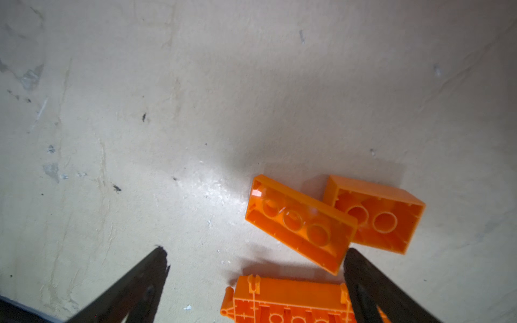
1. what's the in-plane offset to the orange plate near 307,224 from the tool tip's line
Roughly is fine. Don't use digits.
Right three centimetres, up zero centimetres
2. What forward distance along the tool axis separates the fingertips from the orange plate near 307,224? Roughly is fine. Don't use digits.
Two centimetres
